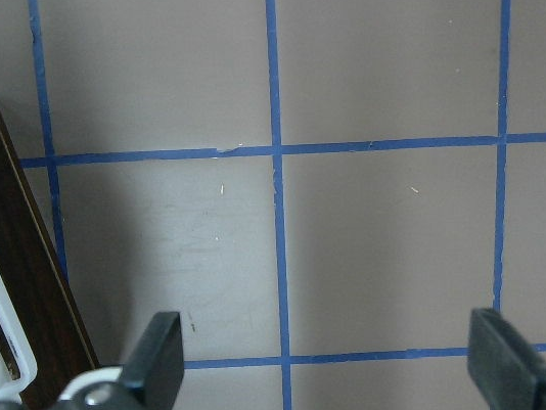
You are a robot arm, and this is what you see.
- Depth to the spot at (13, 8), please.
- 48.6 cm
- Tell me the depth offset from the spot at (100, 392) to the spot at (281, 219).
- 41.3 cm
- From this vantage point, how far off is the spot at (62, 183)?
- 51.2 cm
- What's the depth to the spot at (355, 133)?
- 49.8 cm
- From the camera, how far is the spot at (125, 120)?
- 50.1 cm
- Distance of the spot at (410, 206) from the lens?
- 50.8 cm
